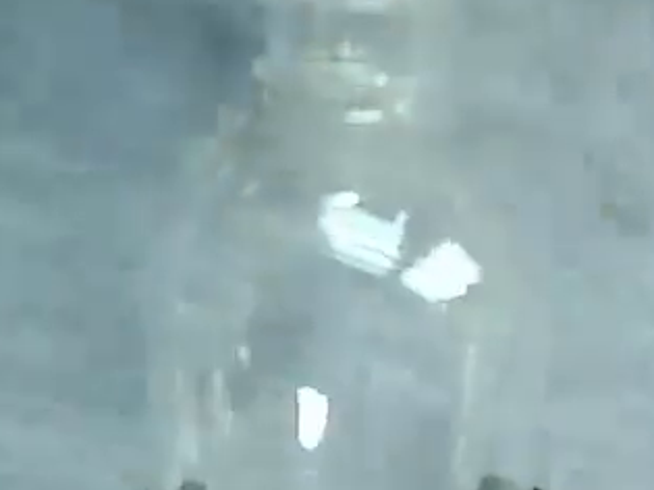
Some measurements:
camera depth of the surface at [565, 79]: 7 inches
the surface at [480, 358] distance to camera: 7 inches
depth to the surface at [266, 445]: 6 inches
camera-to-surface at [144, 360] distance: 7 inches
